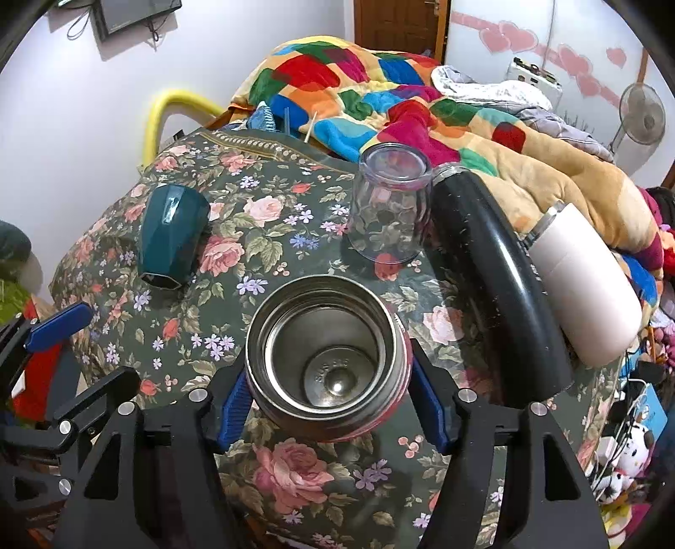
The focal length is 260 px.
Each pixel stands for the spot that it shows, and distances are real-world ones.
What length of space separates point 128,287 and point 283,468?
25.8 cm

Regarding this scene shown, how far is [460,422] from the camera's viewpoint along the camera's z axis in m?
0.064

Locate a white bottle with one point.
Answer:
(586, 287)

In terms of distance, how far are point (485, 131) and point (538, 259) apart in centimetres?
51.0

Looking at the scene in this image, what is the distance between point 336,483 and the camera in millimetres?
145

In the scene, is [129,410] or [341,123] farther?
[341,123]

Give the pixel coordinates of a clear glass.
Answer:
[390, 202]

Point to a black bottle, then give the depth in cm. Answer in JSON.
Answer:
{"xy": [498, 275], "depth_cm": 15.2}

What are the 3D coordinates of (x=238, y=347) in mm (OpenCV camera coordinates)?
(-75, 56, 201)

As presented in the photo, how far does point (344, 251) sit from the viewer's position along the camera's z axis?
0.771 ft

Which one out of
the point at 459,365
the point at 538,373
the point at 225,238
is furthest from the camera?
the point at 225,238

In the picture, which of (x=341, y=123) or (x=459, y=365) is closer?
(x=459, y=365)

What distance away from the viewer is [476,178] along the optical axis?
0.613 feet

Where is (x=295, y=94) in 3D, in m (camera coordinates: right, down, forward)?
(-0.078, -0.427, 0.490)

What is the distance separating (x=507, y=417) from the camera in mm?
61

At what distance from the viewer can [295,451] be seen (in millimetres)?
159

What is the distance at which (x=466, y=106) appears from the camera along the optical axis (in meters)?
0.504

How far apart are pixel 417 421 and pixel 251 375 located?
13.9 centimetres

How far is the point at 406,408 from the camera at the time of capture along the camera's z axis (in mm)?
168

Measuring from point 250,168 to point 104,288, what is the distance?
30.2 centimetres
